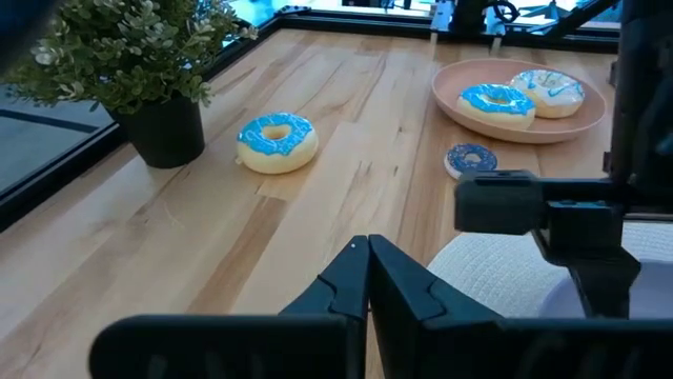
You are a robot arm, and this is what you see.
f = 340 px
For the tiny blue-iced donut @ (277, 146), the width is 3.1 inches.
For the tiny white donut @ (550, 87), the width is 2.7 inches.
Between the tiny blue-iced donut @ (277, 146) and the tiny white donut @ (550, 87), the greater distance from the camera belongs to the tiny white donut.
